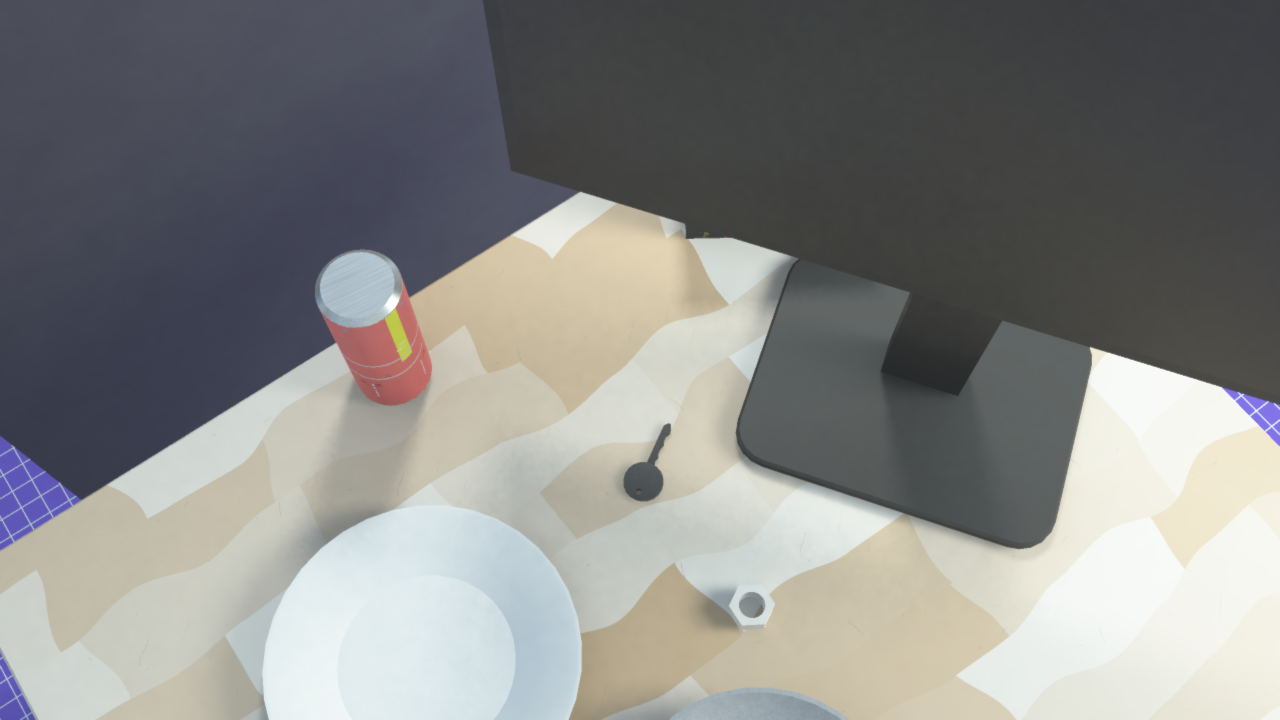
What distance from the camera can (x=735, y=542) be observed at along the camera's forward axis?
865 millimetres

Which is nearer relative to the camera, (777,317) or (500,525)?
(500,525)

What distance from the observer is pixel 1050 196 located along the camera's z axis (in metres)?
0.646

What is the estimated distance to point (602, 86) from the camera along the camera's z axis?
0.694 meters

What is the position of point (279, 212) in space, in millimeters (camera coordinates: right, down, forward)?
(-355, -145, 1288)

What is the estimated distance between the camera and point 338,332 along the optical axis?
2.622 ft

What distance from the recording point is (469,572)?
0.850 metres

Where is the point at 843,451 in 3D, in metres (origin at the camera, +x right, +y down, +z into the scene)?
(0.137, 0.062, 0.880)

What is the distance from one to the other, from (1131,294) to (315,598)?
524mm

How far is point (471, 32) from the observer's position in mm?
1255

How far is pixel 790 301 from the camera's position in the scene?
92.6 centimetres

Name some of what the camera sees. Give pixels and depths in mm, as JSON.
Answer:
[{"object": "monitor", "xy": [940, 199], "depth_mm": 680}, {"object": "can", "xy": [374, 326], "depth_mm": 789}]

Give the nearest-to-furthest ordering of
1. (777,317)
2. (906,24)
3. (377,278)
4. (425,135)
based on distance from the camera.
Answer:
1. (906,24)
2. (377,278)
3. (777,317)
4. (425,135)

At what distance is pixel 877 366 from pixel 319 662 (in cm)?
41.9

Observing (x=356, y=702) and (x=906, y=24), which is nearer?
(x=906, y=24)

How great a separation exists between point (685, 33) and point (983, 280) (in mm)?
230

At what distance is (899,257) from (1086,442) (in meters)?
0.245

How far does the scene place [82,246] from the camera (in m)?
1.149
